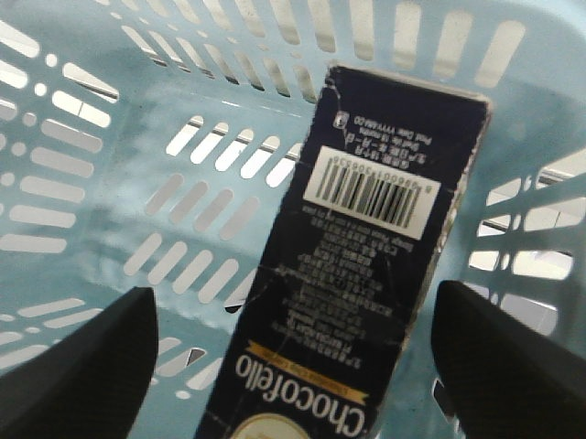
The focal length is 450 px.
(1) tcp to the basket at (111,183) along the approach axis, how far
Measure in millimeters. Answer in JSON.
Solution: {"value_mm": 196}
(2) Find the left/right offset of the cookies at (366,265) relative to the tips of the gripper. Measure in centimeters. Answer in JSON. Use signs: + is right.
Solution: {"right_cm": 1.8}
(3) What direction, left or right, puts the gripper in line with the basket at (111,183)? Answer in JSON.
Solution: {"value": "left"}
